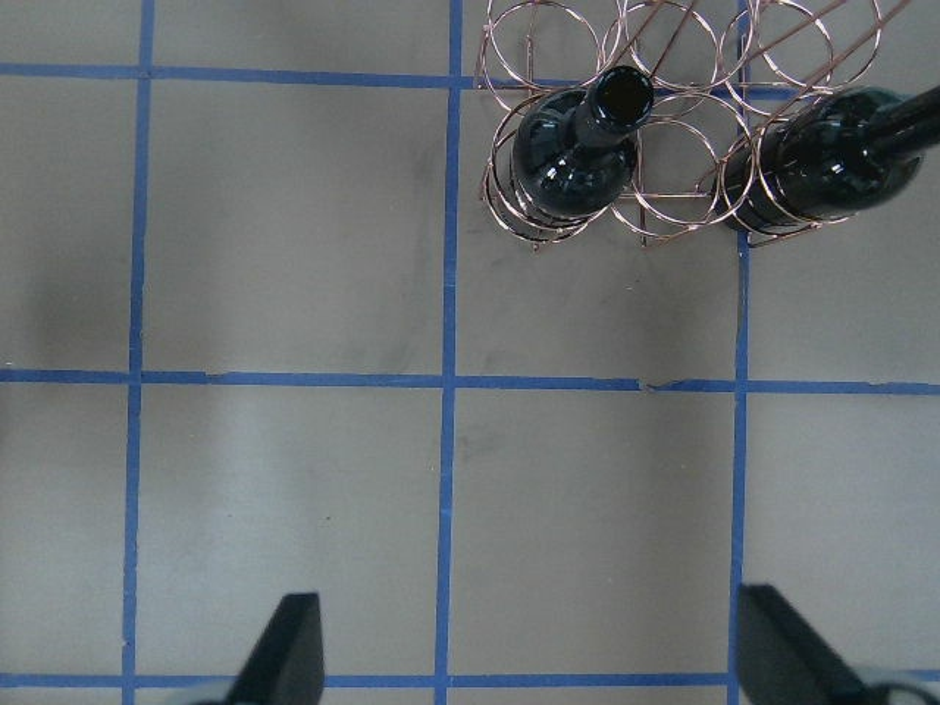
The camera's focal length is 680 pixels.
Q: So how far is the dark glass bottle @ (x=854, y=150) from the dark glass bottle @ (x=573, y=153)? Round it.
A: approximately 16 cm
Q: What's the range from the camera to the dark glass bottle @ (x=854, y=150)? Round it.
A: approximately 37 cm
